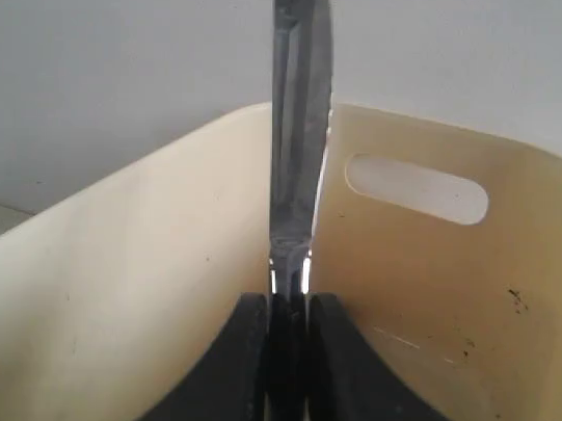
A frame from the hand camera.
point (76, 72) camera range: 350 millimeters.
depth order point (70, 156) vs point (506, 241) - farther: Point (70, 156).
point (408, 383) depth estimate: 296 millimeters.
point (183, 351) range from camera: 283 millimeters.
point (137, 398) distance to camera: 262 millimeters.
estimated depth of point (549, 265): 223 millimeters.
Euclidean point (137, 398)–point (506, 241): 197 millimeters.
